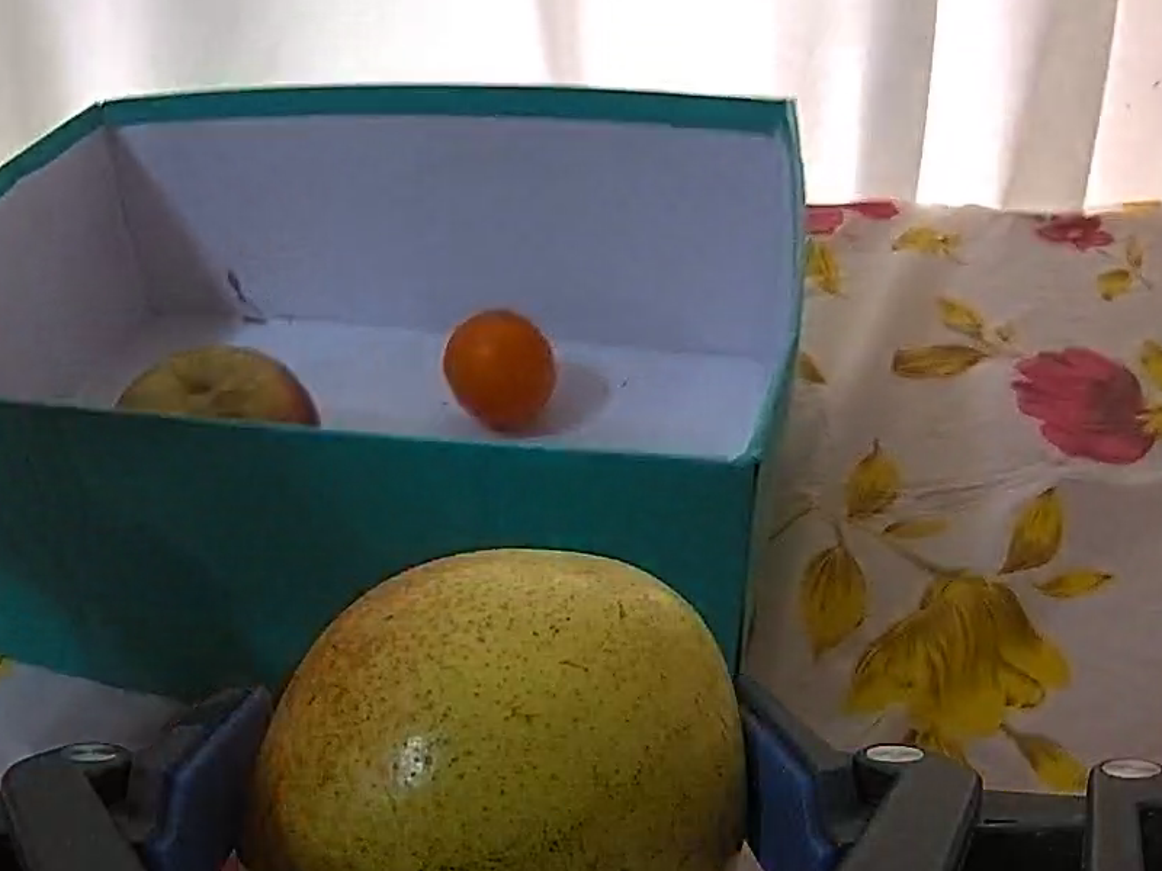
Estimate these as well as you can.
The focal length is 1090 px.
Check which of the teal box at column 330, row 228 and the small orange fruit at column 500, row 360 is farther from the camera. The teal box lies farther out.
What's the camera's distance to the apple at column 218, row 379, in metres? I'd estimate 0.331 m.
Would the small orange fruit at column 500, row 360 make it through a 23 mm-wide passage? no
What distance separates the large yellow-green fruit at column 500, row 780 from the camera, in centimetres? Estimated at 9.6 cm.
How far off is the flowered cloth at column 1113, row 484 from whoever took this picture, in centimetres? 33.3 cm, roughly.
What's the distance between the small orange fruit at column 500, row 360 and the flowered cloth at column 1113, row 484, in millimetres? Somewhere around 222 mm.
